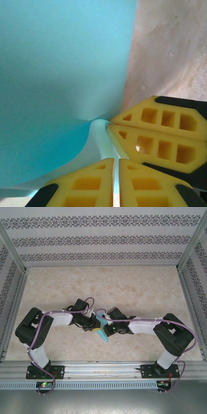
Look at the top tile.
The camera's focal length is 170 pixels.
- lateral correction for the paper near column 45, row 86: left
